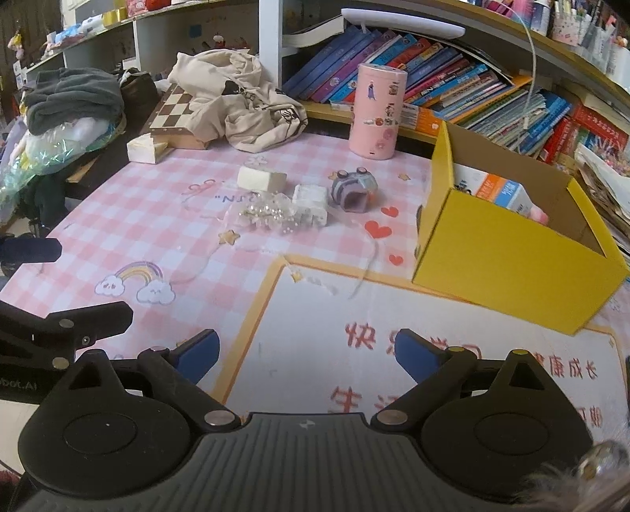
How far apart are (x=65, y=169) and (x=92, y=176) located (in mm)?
75

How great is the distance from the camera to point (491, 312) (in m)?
0.272

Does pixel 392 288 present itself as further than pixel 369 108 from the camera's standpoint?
No

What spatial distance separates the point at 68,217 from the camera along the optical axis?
0.357 m

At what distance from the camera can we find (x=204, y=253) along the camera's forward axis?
31.5 centimetres

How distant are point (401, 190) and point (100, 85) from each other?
59.8cm

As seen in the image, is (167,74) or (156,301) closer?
(156,301)

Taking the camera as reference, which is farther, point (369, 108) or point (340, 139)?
point (340, 139)

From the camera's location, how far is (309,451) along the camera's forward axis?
0.045 metres

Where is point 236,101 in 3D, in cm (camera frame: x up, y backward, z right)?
(28.8, -45.8, -12.1)

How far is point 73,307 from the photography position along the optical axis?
0.251 meters

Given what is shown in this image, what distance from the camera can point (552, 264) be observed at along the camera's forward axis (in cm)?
20.6

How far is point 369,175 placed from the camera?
1.212 feet

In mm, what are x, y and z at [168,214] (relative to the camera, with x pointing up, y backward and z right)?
(64, -361, -183)

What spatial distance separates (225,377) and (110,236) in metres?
0.255

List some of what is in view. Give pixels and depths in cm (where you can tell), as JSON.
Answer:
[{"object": "white block", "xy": [260, 178], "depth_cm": 36.2}, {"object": "small white box", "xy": [312, 199], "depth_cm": 34.6}, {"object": "white writing panel", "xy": [433, 335]}, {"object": "yellow box", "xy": [512, 244], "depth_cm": 21.5}, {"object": "pink cylinder", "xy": [377, 116], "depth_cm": 43.2}]

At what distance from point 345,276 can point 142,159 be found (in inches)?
16.91

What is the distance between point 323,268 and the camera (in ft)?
1.008
